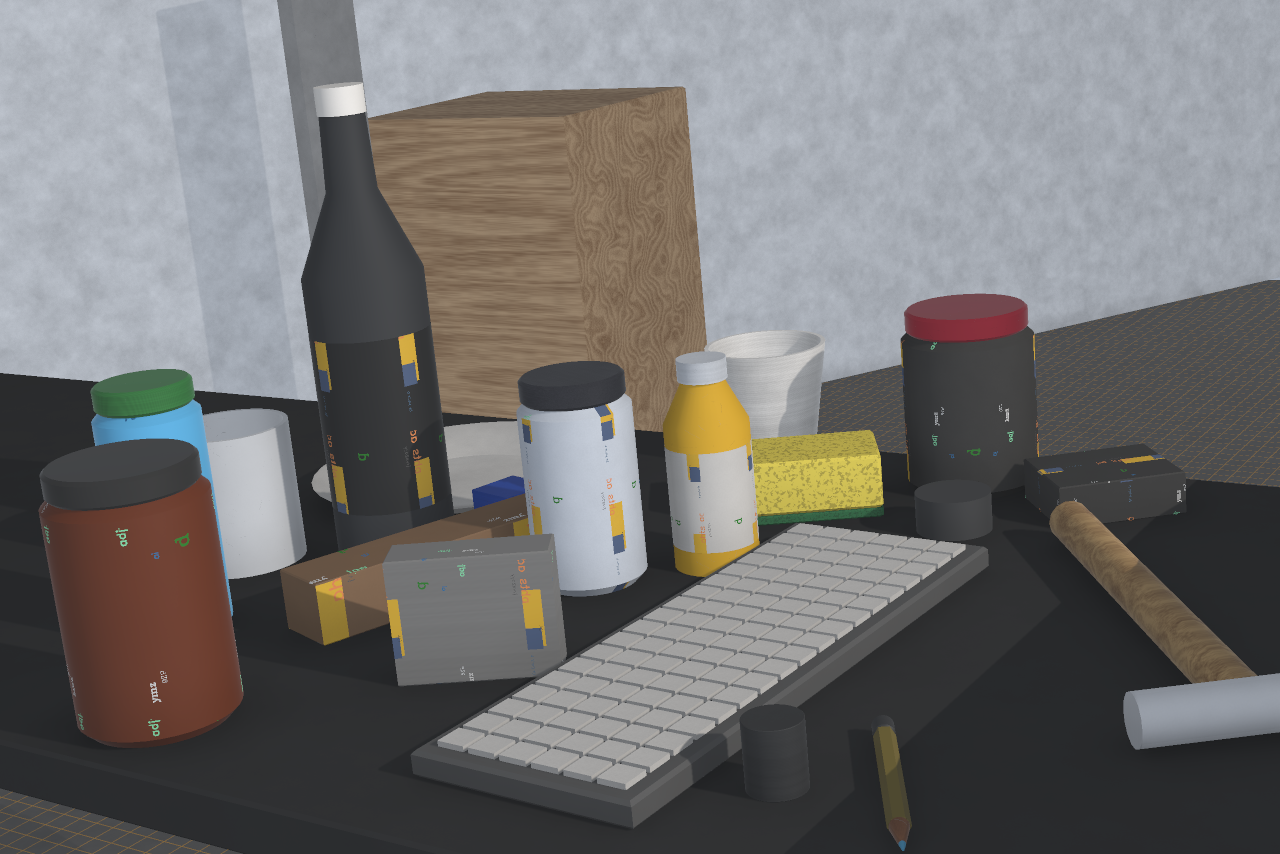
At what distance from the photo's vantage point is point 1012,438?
1.25 m

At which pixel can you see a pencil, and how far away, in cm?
[891, 779], 86.7 cm

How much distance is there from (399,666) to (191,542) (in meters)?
0.13

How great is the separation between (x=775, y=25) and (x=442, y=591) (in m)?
3.69

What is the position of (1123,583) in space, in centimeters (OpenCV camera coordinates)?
(25.7, 8.3, 104.0)

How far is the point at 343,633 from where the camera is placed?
112.3cm

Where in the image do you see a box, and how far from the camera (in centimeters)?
(1108,483), 118.8 centimeters

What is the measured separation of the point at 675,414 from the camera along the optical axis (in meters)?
1.16

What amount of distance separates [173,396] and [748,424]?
0.33 metres

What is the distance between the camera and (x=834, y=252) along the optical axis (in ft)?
15.58

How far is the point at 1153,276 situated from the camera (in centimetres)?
524.3

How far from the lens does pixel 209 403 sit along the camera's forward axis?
67.34 inches

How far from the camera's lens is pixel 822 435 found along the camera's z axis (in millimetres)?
1291

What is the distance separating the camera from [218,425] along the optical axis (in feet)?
4.25

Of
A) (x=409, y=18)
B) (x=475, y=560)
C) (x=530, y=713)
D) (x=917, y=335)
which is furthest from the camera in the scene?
(x=409, y=18)

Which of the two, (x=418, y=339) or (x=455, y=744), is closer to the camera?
(x=455, y=744)

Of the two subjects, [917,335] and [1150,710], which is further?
[917,335]

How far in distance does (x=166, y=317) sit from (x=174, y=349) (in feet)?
0.23

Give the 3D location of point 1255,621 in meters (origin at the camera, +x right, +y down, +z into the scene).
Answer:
(0.323, 0.102, 1.027)
